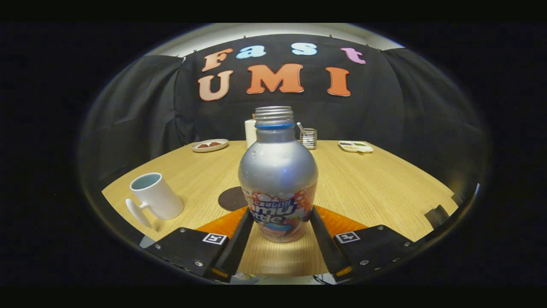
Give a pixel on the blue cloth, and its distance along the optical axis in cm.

I don't see the blue cloth anywhere in the frame.

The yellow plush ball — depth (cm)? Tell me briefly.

I don't see any yellow plush ball in this image.

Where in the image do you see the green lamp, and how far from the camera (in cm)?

I can't see the green lamp here.

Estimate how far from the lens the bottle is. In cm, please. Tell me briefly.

I'd say 9.2 centimeters.

